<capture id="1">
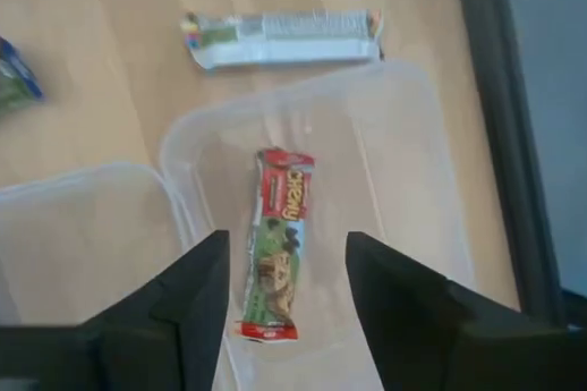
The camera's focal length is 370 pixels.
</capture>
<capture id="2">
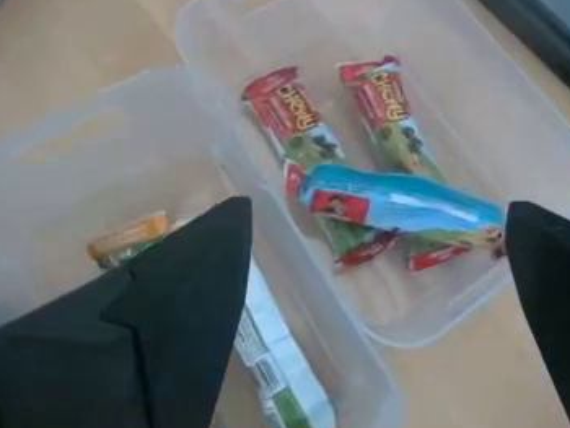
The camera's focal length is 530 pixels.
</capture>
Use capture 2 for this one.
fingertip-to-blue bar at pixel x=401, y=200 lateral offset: right by 27 mm
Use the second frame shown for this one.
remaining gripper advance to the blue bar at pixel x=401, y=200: 153 mm
